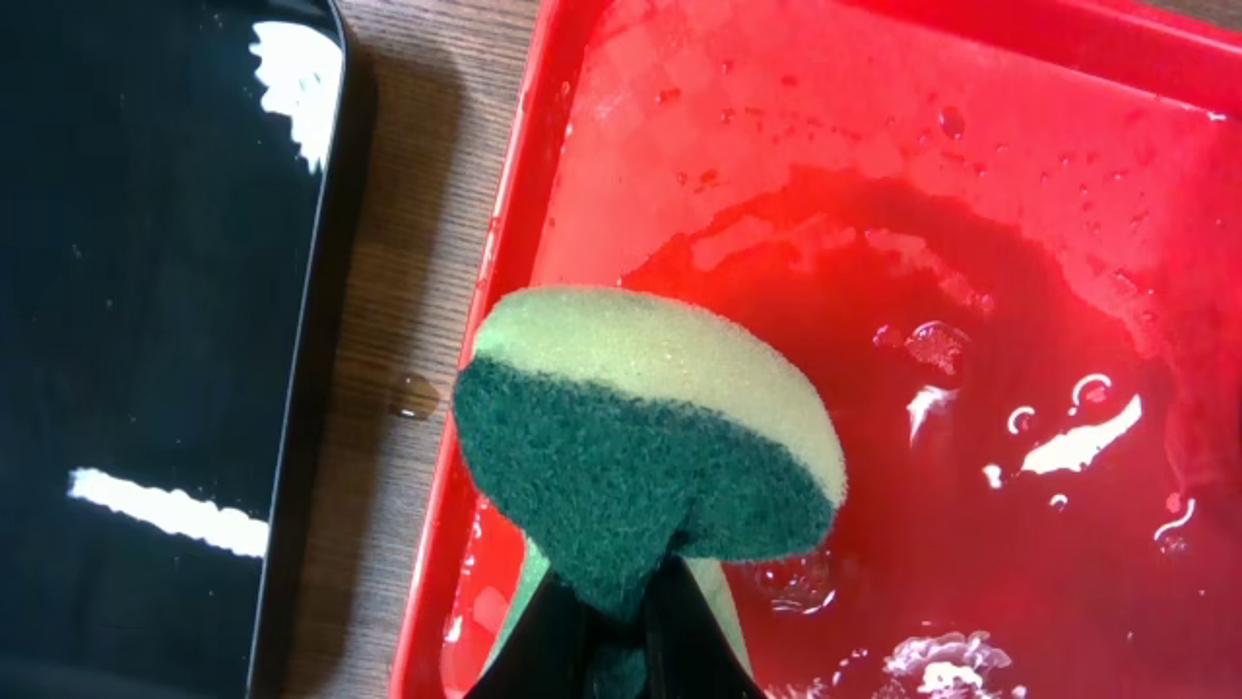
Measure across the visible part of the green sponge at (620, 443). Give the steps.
Real size: about 4.8 cm
Opposite edges: (467, 367), (818, 543)
Size in pixels = sqrt((818 - 467)^2 + (543 - 367)^2) = 393 px
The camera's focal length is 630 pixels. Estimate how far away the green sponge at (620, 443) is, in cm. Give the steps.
Depth = focal length * real size / size in pixels = 630 * 4.8 / 393 = 7.7 cm
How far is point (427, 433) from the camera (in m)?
0.207
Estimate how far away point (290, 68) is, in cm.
18.3
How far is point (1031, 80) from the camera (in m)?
0.187
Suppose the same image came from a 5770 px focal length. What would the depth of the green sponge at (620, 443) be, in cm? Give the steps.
Depth = focal length * real size / size in pixels = 5770 * 4.8 / 393 = 70.5 cm
